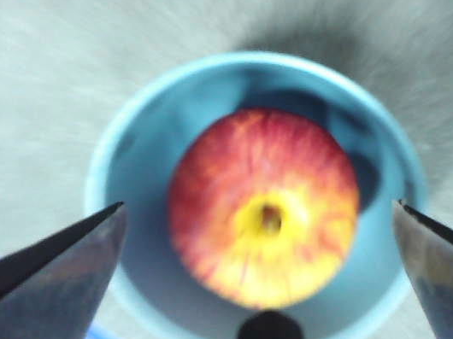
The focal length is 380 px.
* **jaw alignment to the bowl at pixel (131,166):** 5.2 cm to the left, 0.8 cm up.
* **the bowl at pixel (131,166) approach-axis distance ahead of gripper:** 2.2 cm.
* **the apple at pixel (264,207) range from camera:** 13.3 cm.
